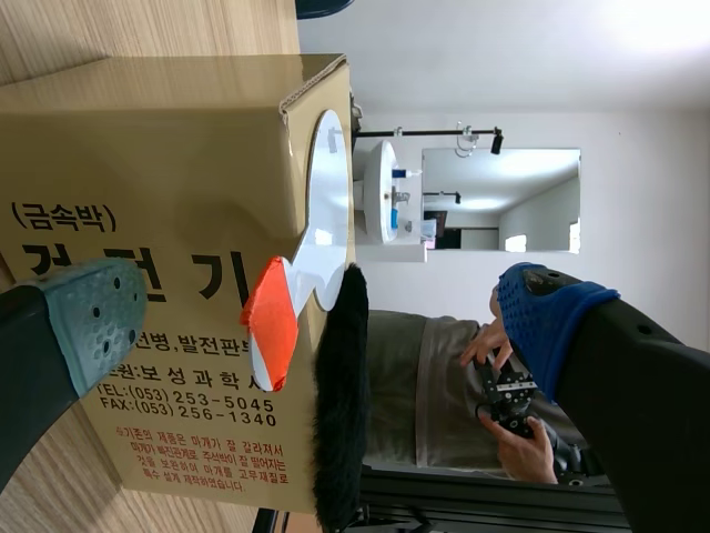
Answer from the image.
* **the spot at (657, 94) distance from viewpoint:** 212 centimeters.
* **the spot at (464, 42) depth (from camera):** 175 centimeters.
* **farther from camera (the spot at (574, 189) vs the spot at (188, 393)):** The spot at (574, 189).
* **d(the spot at (188, 393), the spot at (468, 177)):** 258 centimeters.
* **the spot at (631, 153) observed depth:** 232 centimeters.
* **line length the spot at (631, 153) to the spot at (657, 94):** 31 centimeters.
* **depth to the spot at (395, 160):** 240 centimeters.
* **the spot at (468, 177) depth (from camera):** 257 centimeters.
